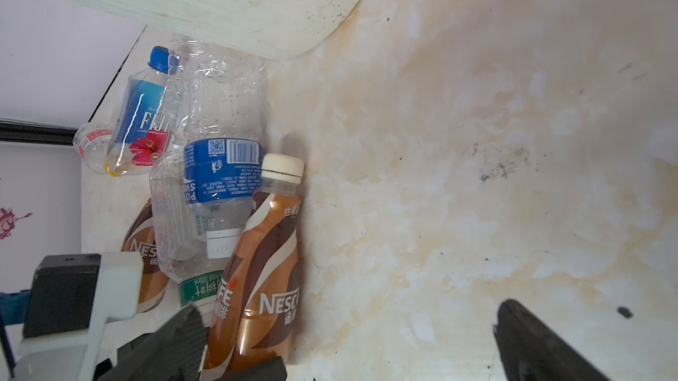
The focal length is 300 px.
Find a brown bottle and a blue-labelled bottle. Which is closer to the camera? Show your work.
Brown bottle: pixel (258, 291), depth ≈ 20.8 cm
Blue-labelled bottle: pixel (140, 133), depth ≈ 40.1 cm
Compare the depths: 20.8 < 40.1
Closer: brown bottle
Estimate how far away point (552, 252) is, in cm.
14.7
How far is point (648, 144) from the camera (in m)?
0.130
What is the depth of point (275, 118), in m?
0.287
